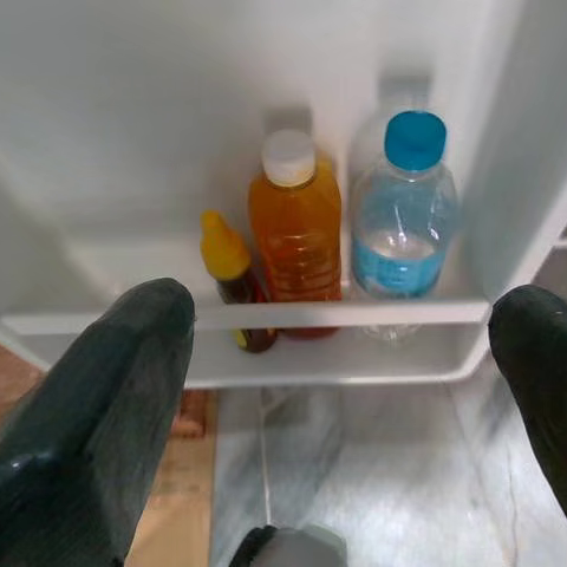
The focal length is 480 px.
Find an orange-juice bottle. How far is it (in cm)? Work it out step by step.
Position in the image: (295, 230)
Edges: (251, 216), (340, 216)
Size in pixels = 340 - 251 = 89 px
Actual size ≈ 5.5 cm
Depth = focal length * actual size / size in pixels = 480 * 5.5 / 89 = 29.7 cm
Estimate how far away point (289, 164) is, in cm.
25.3
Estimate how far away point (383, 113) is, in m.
0.264
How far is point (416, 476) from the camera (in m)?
0.605
